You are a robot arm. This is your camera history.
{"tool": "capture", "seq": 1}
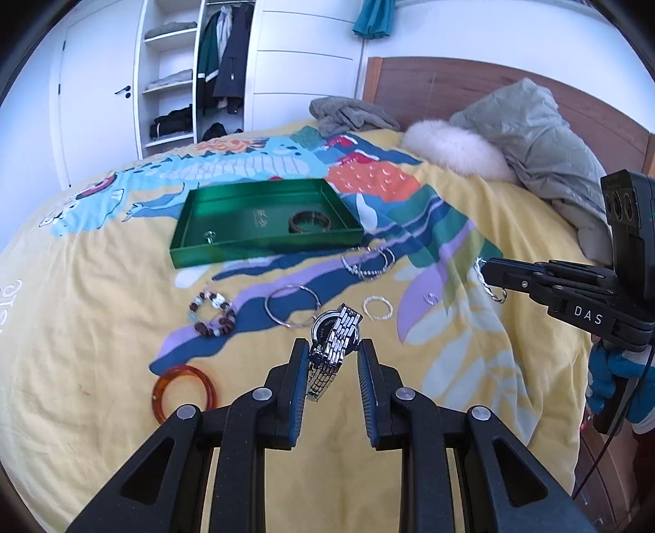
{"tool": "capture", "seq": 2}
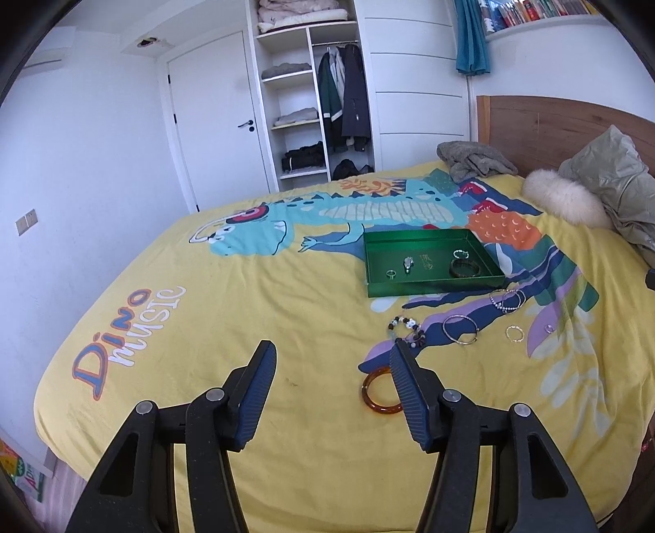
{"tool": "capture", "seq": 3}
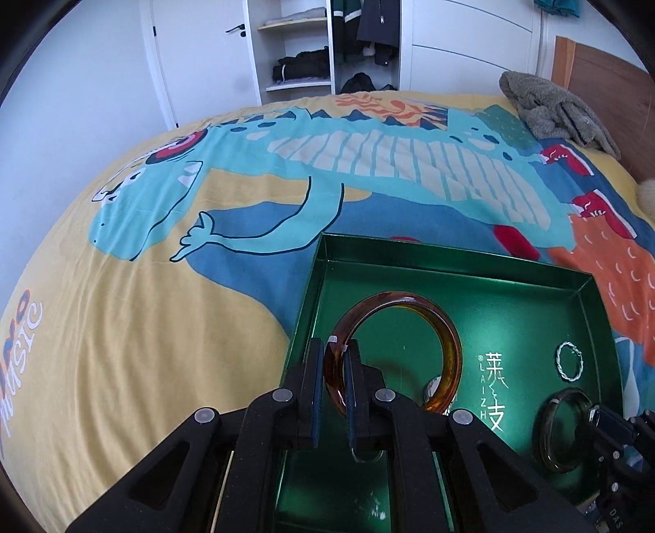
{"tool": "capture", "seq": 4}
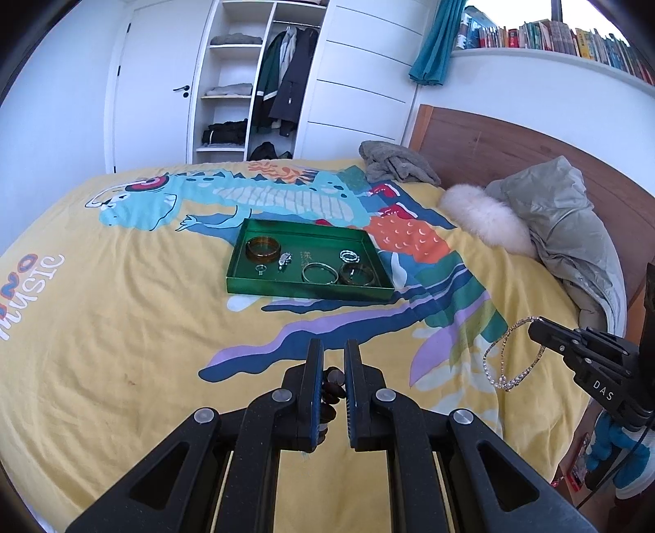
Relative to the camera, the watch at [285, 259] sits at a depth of 500 millimeters.
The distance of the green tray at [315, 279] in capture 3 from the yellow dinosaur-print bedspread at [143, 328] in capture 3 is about 175 millimeters.
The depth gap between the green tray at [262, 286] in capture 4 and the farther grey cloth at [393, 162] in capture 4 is 491 millimeters.
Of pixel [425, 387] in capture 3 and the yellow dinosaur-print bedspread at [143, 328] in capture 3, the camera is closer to pixel [425, 387] in capture 3.
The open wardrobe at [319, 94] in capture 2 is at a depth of 1397 millimeters.
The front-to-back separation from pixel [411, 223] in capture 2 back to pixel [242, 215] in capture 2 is 314 millimeters.
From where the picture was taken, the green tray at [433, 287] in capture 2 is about 470 millimeters away.
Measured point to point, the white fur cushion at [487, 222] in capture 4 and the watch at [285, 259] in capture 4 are 506 millimeters apart.
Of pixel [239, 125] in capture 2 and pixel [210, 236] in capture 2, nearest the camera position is pixel [210, 236] in capture 2.
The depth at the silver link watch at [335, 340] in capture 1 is 110 millimeters.
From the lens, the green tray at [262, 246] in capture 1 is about 356 millimeters away.
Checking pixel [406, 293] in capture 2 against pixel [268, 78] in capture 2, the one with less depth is pixel [406, 293] in capture 2.
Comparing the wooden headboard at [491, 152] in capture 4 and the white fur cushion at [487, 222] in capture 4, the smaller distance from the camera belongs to the white fur cushion.
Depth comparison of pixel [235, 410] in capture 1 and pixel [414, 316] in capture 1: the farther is pixel [414, 316] in capture 1.
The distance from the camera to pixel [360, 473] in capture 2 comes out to 240 millimeters.
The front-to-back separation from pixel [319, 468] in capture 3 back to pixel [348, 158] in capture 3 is 207 millimeters.
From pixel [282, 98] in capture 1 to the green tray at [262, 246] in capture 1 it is 1438 millimeters.
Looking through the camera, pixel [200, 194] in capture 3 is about 315 millimeters away.
